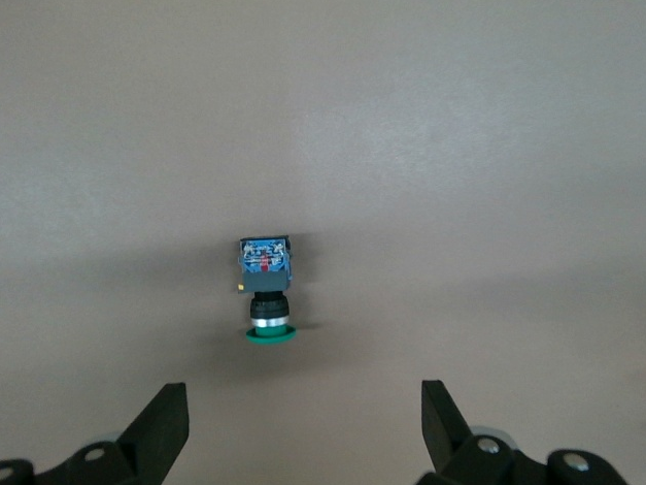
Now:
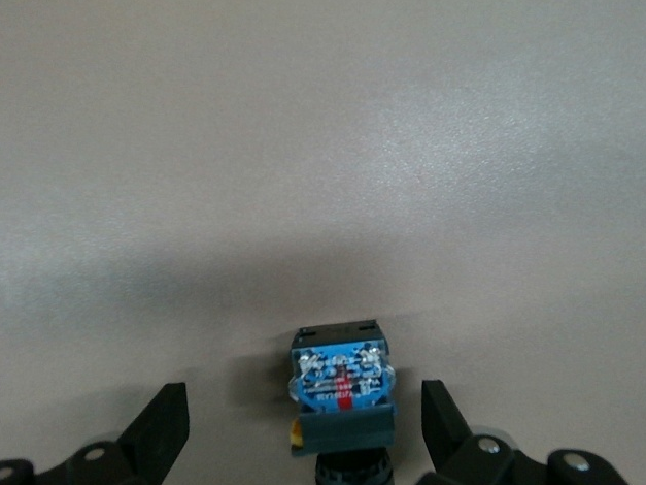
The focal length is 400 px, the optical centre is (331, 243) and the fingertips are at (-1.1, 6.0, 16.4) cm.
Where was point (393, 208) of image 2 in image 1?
[301, 177]
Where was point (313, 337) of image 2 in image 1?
[251, 238]
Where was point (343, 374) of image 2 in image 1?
[264, 254]
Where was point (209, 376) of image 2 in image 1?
[186, 251]
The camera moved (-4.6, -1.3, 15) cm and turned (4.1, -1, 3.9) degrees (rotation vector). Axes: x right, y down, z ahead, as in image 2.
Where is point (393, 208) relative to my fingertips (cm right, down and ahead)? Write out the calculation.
Match in image 1: (301, 177)
Lens distortion: small
With the camera's turn undone = (301, 177) rotated by (-4.1, 1, -3.9) degrees = (305, 208)
Shift in x = 305 - 393 = -88 px
Pixels from centre = 305 - 331 = -26 px
Depth = (focal length × move right - pixels from centre × move ahead) / shift = (400 × (-4.6) - (-26) × 15) / (-88) = (-1840 - (-390)) / (-88) = -1450 / (-88) = 16.5 cm
Right of the camera = (x - centre x) × depth / focal length = (393 - 331) × 16.5 / 400 = 2.6 cm
Down from the camera = (y - centre y) × depth / focal length = (208 - 243) × 16.5 / 400 = -1.4 cm
From the fingertips = (right, down, depth) - fingertips = (2.6, -1.4, 16.5) - (-1.1, 6.0, 16.4) = (3.7, -7.4, 0.1) cm
Would the fingertips close on that exact spot? no
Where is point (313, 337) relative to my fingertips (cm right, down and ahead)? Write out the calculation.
Match in image 1: (251, 238)
Lens distortion: small
With the camera's turn undone = (251, 238) rotated by (-4.1, 1, -3.9) degrees = (259, 272)
Shift in y = 272 - 337 = -65 px
Pixels from centre = 272 - 243 = 29 px
Depth = (focal length × move down - pixels from centre × move ahead) / shift = (400 × (-1.3) - 29 × 15) / (-65) = (-520 - 435) / (-65) = -955 / (-65) = 14.7 cm
Right of the camera = (x - centre x) × depth / focal length = (313 - 331) × 14.7 / 400 = -0.7 cm
Down from the camera = (y - centre y) × depth / focal length = (337 - 243) × 14.7 / 400 = 3.5 cm
From the fingertips = (right, down, depth) - fingertips = (-0.7, 3.5, 14.7) - (-1.1, 6.0, 16.4) = (0.4, -2.5, -1.7) cm
Would the fingertips close on that exact spot? no
